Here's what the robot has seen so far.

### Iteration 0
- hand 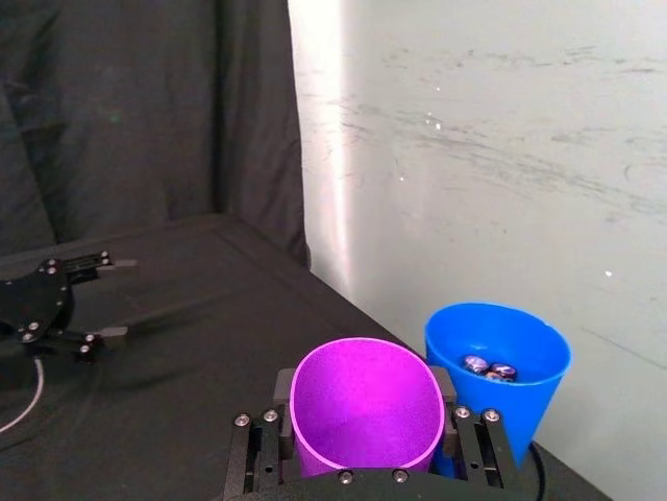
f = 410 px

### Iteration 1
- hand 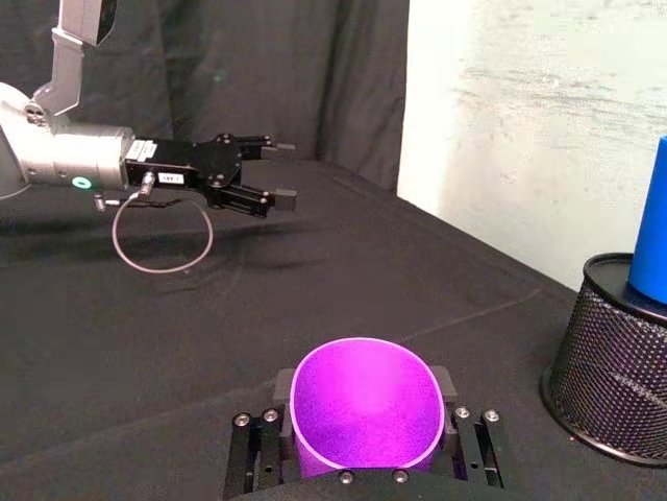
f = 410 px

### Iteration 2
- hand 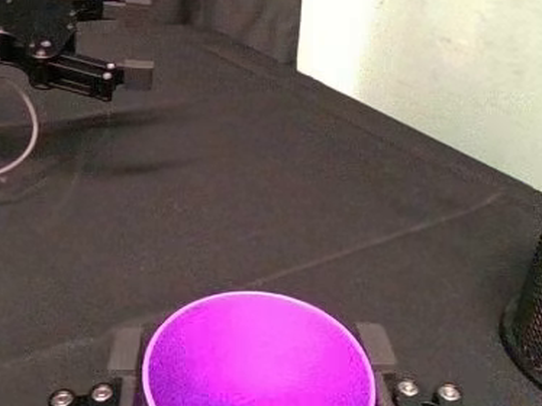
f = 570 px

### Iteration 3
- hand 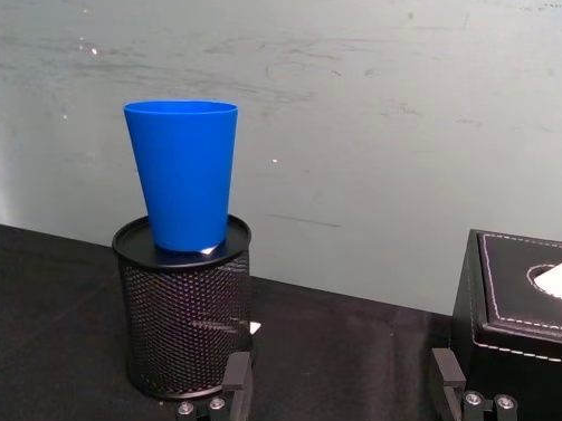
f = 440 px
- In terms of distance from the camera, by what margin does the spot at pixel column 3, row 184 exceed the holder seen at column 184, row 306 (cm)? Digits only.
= 68.2
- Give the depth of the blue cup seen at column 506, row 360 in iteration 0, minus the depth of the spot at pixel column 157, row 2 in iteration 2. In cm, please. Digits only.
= -61.0
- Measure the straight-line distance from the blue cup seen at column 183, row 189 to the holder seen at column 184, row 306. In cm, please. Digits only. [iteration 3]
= 6.7
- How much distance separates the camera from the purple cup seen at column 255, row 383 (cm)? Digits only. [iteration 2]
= 17.5
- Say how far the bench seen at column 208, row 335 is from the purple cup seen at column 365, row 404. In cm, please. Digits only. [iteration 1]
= 19.5
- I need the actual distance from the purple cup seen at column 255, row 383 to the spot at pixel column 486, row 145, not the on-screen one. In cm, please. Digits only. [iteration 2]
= 72.3
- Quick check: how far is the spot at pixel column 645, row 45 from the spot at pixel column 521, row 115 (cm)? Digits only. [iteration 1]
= 21.7
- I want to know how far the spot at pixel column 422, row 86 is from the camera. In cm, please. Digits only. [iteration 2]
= 89.5
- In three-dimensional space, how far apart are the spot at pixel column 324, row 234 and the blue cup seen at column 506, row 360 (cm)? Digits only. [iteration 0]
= 95.1
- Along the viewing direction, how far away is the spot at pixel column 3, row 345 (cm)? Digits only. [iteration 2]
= 26.3
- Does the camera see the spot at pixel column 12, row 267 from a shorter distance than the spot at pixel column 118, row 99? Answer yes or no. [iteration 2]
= yes
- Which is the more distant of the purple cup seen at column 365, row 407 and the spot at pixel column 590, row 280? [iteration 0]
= spot at pixel column 590, row 280
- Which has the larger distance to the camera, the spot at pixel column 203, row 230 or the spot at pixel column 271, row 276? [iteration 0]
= spot at pixel column 203, row 230
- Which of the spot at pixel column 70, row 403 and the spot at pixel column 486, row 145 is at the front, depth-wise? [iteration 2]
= spot at pixel column 70, row 403
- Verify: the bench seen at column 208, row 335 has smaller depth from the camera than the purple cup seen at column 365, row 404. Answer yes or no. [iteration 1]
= no
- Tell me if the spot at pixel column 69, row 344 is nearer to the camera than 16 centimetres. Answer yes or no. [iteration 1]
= no
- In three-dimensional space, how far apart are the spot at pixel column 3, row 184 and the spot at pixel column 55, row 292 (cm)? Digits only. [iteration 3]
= 66.1
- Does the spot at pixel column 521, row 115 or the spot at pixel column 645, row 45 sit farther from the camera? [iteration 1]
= spot at pixel column 521, row 115
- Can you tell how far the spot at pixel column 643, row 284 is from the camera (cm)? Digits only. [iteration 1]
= 22.3
